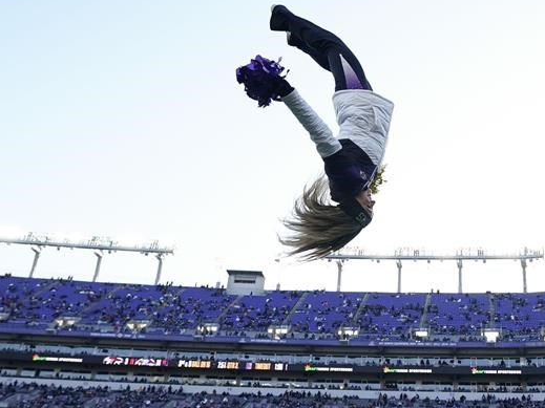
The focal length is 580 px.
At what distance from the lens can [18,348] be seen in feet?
195

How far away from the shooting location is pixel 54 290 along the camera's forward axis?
237 feet

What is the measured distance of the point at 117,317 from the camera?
64.1 metres

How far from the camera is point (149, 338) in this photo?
5884cm

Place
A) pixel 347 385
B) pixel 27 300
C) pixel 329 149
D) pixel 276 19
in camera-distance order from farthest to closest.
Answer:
pixel 27 300
pixel 347 385
pixel 276 19
pixel 329 149

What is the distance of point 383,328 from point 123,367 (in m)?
26.3

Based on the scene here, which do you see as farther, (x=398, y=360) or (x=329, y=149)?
(x=398, y=360)

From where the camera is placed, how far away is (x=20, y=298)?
226 feet

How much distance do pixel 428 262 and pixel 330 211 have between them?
7109 cm

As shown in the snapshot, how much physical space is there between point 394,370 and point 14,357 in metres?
36.0

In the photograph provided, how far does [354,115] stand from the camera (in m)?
5.43

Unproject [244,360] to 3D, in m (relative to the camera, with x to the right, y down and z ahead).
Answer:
(-2.67, 15.40, 56.58)

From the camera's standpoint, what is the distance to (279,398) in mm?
50518

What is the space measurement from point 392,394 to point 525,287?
93.1ft

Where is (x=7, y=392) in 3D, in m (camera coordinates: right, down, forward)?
(-22.92, 16.74, 53.12)

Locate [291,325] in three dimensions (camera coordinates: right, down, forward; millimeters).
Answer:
(2099, 12943, 60793)

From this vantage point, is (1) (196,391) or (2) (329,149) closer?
(2) (329,149)

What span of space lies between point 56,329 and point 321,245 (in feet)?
197

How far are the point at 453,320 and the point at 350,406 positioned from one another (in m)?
17.7

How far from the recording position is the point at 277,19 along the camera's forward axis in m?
5.95

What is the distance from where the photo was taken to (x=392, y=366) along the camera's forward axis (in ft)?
174

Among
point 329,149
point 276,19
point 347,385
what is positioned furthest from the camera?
point 347,385

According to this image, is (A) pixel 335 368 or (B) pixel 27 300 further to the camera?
(B) pixel 27 300
